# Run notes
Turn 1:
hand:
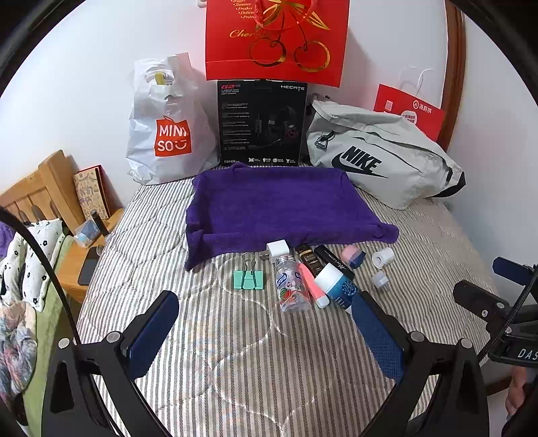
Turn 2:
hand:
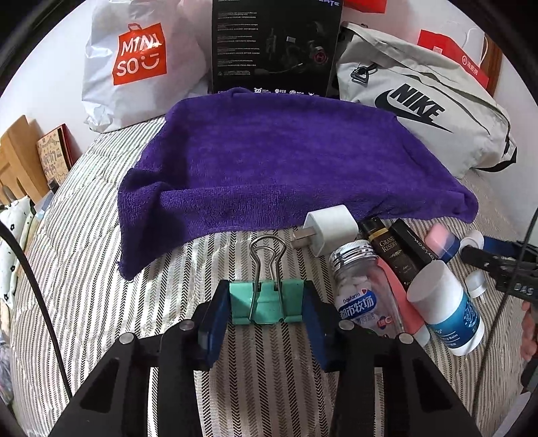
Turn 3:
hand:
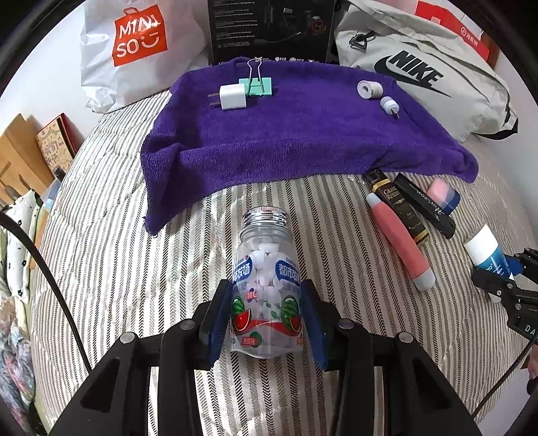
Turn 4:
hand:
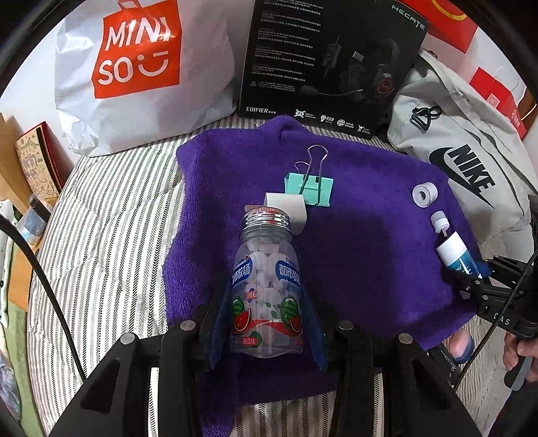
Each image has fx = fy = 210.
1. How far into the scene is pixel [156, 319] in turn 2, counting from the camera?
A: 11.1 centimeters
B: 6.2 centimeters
A
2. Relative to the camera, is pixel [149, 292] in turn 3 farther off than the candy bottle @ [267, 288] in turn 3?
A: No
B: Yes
B
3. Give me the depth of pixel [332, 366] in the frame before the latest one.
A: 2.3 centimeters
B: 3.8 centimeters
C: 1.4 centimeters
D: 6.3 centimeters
D
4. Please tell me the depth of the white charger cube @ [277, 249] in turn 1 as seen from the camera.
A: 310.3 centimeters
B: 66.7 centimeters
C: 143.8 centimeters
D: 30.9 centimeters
D
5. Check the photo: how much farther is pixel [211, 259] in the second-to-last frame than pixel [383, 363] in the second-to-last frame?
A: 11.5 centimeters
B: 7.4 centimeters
B
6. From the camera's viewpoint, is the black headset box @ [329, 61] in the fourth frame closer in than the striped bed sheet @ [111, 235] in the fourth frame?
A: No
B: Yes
A
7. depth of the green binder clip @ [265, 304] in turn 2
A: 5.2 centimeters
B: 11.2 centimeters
B
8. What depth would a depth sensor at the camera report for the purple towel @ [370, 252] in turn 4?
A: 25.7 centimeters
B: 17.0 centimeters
B
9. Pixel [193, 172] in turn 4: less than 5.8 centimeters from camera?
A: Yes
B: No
B
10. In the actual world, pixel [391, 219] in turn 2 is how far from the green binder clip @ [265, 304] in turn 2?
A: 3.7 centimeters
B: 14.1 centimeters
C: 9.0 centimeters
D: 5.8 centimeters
B
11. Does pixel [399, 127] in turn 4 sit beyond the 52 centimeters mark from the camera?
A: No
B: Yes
A
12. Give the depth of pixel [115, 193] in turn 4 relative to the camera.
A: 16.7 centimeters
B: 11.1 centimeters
A
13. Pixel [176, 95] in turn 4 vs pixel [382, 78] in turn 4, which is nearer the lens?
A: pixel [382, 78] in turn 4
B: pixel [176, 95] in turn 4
B
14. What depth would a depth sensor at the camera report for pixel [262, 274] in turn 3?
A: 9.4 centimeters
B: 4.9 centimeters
A
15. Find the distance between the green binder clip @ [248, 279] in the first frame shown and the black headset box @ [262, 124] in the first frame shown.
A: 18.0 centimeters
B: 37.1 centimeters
B
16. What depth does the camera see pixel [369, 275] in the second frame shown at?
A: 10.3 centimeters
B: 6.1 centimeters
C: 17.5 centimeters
A
